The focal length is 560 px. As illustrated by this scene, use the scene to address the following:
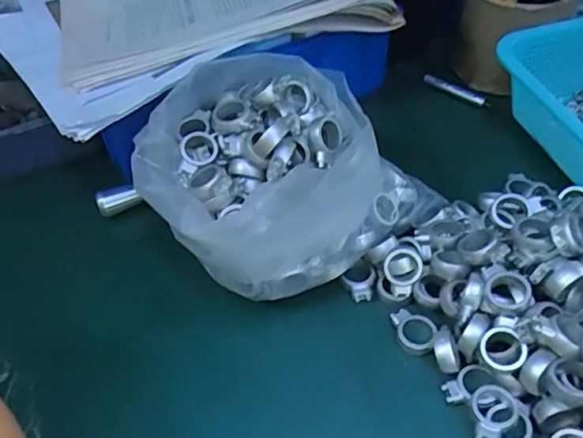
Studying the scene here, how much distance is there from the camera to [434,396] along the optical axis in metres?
0.34

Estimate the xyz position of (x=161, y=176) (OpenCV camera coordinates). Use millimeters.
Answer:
(-89, -29, 385)

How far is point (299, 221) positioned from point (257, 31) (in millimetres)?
178

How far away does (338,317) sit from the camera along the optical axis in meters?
0.39

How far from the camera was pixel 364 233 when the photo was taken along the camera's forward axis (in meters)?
0.39

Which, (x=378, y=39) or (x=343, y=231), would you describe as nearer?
(x=343, y=231)

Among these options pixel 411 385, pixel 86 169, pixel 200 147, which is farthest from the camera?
pixel 86 169

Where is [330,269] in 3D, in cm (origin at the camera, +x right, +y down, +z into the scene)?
(2.6, 3.3, 37.3)

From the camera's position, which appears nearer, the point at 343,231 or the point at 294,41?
the point at 343,231

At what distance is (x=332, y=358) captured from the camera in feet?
1.22

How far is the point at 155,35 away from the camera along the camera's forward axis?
44.4cm

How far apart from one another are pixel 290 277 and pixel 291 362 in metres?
0.06

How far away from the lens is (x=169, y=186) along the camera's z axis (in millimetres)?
372

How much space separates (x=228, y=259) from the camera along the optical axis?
345 millimetres

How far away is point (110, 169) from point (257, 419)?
279 mm

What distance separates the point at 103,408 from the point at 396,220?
0.23 meters

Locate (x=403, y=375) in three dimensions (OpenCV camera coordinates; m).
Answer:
(0.071, 0.099, 0.355)

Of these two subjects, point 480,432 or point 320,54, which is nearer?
point 480,432

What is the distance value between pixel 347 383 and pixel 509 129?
295 mm

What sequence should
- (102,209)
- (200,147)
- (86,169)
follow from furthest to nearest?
(86,169) > (102,209) > (200,147)

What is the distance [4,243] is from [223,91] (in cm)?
28.9

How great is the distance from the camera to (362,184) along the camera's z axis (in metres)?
0.36

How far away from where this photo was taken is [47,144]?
493 millimetres
